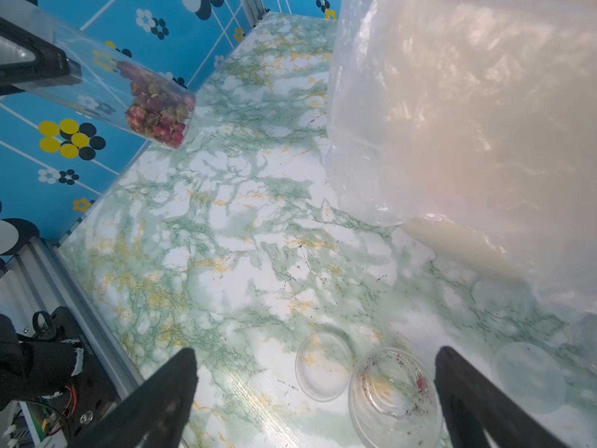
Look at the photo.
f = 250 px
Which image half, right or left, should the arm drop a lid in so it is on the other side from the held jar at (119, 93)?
right
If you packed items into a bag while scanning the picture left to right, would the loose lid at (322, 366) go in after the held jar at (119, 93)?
yes
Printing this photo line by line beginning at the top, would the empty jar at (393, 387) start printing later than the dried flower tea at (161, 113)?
yes
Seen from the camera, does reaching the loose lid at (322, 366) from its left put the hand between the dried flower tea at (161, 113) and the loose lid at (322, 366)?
yes
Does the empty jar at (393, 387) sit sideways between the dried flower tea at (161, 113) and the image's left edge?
no
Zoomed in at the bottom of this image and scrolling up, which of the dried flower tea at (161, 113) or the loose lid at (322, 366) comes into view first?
the loose lid
